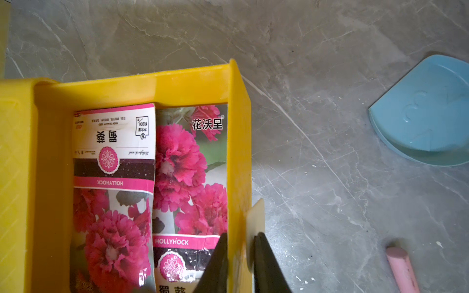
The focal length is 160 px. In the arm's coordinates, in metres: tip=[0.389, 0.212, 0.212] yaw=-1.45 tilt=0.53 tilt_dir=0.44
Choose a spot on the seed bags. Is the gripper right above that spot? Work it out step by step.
Seed bags: pixel (178, 172)
Where the gripper would land: (239, 241)
Gap right in the picture ≈ -0.068 m
Gap up in the picture ≈ 0.029 m
Picture right, in the arm's axes = (cos(yaw), sin(yaw)) = (cos(-1.45), sin(-1.45)) = (0.121, -0.993)
Picture up, in the arm's axes = (-sin(yaw), cos(yaw)) = (0.993, 0.121)
Move = gap right × picture right + gap up × picture up = -0.068 × (0.121, -0.993) + 0.029 × (0.993, 0.121) = (0.021, 0.071) m
New position = tip + move = (0.389, 0.212) + (0.021, 0.071) = (0.410, 0.283) m
Length of the move = √(0.021² + 0.071²) = 0.074 m
Lined up (within 0.02 m)? 0.074 ≥ 0.02, so no
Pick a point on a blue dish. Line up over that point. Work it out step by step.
Blue dish: pixel (426, 111)
Where the gripper would land: (239, 241)
Gap right in the picture ≈ 0.253 m
Gap up in the picture ≈ 0.111 m
Picture right, in the arm's axes = (cos(yaw), sin(yaw)) = (cos(-1.45), sin(-1.45)) = (0.121, -0.993)
Picture up, in the arm's axes = (-sin(yaw), cos(yaw)) = (0.993, 0.121)
Move = gap right × picture right + gap up × picture up = 0.253 × (0.121, -0.993) + 0.111 × (0.993, 0.121) = (0.141, -0.238) m
New position = tip + move = (0.389, 0.212) + (0.141, -0.238) = (0.530, -0.026) m
Length of the move = √(0.141² + (-0.238)²) = 0.277 m
Lined up before the move (within 0.02 m)? 0.277 ≥ 0.02, so no
